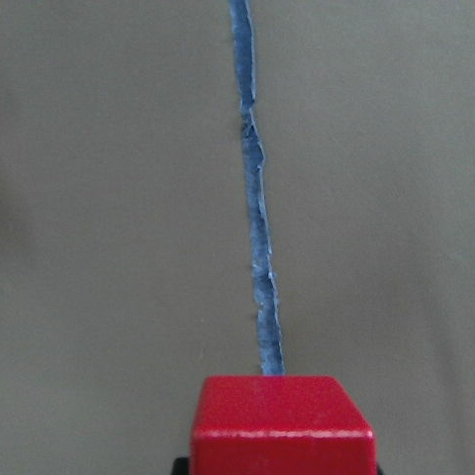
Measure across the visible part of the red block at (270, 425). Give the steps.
Actual size ≈ 4.3 cm
Opposite edges: (194, 425), (369, 425)
Size in the image = 369 - 194 = 175 px
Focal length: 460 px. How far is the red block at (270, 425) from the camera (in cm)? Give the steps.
Distance = focal length · actual size / size in the image = 460 · 4.3 / 175 = 11.3 cm
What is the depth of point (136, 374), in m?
0.200
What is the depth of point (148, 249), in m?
0.199
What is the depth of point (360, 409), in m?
0.190
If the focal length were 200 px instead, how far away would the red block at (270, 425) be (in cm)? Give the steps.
Distance = focal length · actual size / size in the image = 200 · 4.3 / 175 = 4.9 cm
